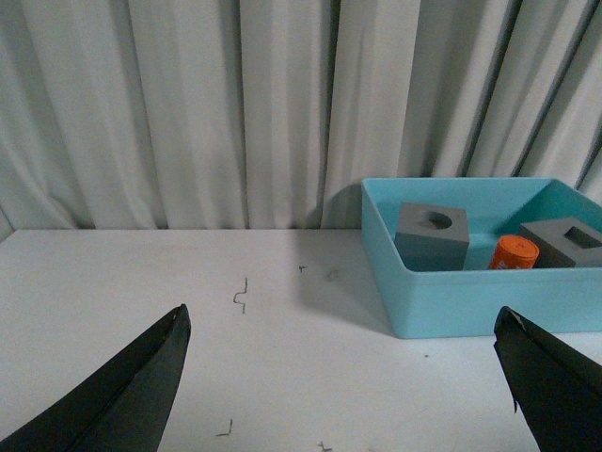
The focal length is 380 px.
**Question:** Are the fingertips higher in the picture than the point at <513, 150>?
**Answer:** No.

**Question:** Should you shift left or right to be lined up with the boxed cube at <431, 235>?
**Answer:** Right, I think.

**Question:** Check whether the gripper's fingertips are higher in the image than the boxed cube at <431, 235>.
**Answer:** No.

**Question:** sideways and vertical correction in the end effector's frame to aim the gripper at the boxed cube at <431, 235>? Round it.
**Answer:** It's 15 cm right and 17 cm down in the gripper's frame.

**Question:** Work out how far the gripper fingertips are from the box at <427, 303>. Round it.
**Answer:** 33 cm, roughly.

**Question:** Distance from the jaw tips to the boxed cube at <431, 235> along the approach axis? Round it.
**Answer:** Around 32 cm forward.

